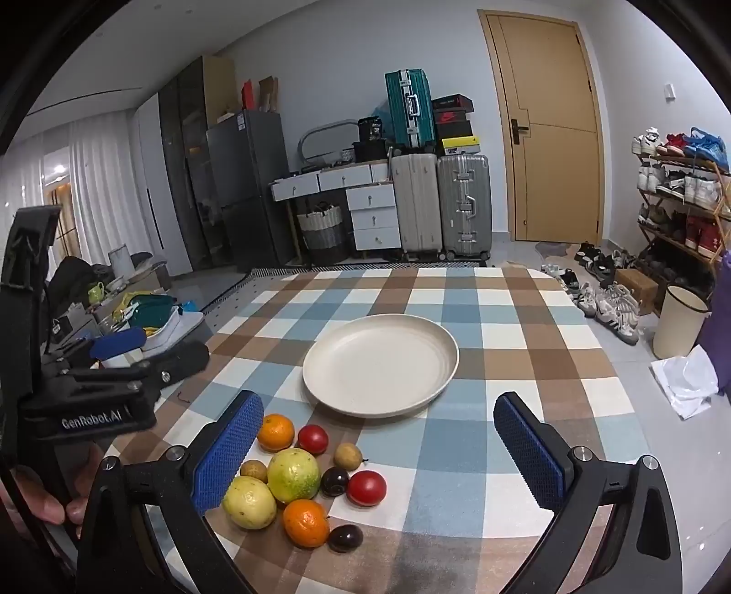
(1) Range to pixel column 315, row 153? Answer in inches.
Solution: 95.4 in
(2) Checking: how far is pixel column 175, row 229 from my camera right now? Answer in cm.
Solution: 284.0 cm
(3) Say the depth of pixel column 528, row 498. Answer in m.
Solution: 0.203 m
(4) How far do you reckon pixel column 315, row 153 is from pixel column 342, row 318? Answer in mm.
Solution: 2540 mm
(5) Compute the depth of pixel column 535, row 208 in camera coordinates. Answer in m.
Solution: 2.305 m
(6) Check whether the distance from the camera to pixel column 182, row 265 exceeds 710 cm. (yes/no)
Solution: no
